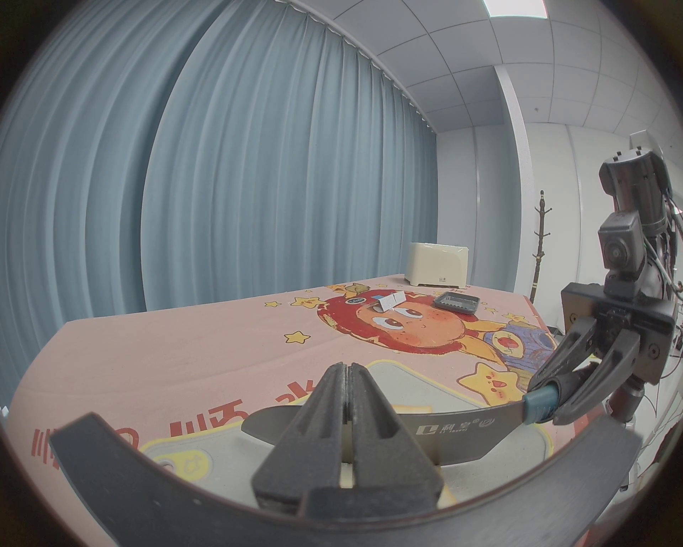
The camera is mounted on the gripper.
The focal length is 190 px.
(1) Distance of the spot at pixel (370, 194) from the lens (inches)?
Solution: 54.2 inches
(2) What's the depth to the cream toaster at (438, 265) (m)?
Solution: 0.625 meters
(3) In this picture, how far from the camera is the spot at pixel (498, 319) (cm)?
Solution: 32.5 centimeters
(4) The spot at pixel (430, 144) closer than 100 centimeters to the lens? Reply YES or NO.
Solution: NO
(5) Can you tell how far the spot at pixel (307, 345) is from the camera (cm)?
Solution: 23.5 centimeters
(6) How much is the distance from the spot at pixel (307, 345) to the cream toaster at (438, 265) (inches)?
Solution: 22.6 inches
